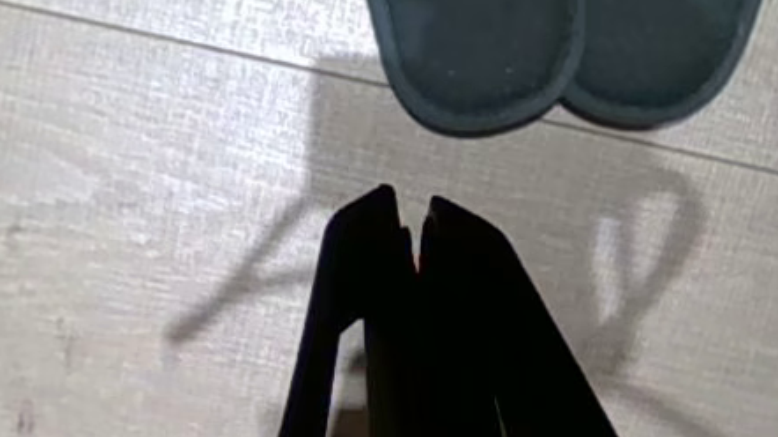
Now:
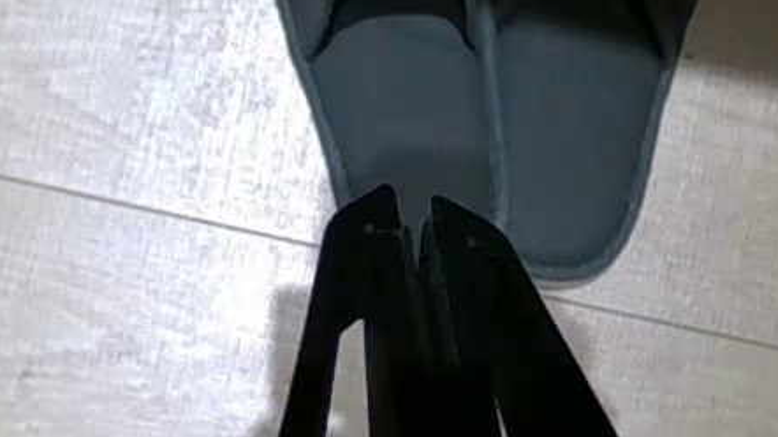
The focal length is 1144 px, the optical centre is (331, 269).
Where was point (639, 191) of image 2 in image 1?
[751, 9]
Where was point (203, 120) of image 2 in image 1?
out of view
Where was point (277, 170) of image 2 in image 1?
out of view
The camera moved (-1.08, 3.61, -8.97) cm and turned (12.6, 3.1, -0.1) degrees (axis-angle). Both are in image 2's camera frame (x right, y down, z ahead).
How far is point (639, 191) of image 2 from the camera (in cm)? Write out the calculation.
In image 1: (751, 9)
Lens distortion: small
With the camera's turn undone = (751, 9) rotated by (-12.6, -3.1, 0.1) degrees = (673, 268)
Parallax in y = 268 - 191 = 77 px
Pixels from centre = 268 - 269 = -1 px
Depth = (focal length * move down - pixels from centre * move ahead) / parallax = (1144 * 3.61 - (-1) * (-8.97)) / 77 = (4129.84 - 8.97) / 77 = 4120.87 / 77 = 53.5 cm
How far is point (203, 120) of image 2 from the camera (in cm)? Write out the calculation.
In image 1: out of view, so can't triangulate
Depth ≈ 54.9 cm
